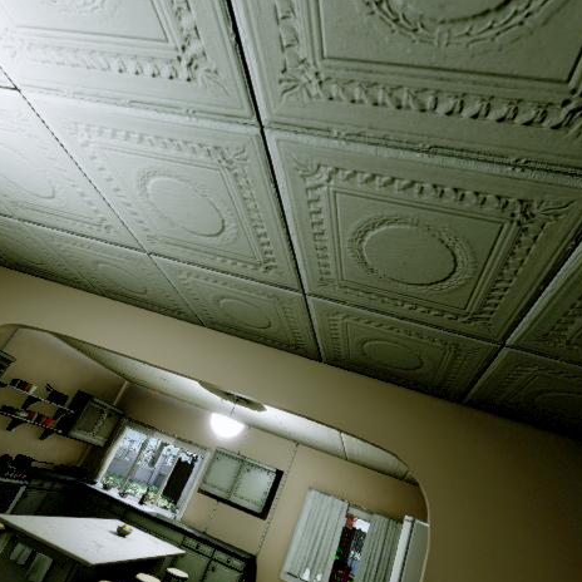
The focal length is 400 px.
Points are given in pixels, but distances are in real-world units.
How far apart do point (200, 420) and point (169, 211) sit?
22.3ft

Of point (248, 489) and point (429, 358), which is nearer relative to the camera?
point (429, 358)

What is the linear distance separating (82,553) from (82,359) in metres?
4.35

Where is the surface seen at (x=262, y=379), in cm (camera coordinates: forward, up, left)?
(297, -67, 21)

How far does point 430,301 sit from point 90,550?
408cm

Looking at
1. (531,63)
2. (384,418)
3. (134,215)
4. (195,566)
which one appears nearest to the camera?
(531,63)

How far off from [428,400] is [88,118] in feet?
8.07

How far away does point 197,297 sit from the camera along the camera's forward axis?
2.77 metres

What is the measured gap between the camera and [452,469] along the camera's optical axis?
7.97 feet

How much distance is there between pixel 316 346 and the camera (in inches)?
107

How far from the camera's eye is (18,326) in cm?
369

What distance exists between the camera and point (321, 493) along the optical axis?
22.3 feet

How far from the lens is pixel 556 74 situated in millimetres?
842

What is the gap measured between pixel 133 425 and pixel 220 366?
6.03 metres

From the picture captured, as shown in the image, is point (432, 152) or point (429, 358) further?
point (429, 358)

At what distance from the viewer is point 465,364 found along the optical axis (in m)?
2.10

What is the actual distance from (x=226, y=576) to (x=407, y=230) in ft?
21.8

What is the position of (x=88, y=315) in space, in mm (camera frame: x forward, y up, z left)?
(3545, -223, 1719)

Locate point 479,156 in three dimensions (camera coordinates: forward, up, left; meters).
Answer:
(1.07, 0.36, -0.50)

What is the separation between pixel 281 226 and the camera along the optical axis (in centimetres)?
169

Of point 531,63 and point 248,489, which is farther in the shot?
point 248,489

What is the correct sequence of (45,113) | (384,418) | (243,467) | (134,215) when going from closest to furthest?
(45,113), (134,215), (384,418), (243,467)

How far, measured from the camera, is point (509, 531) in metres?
2.20
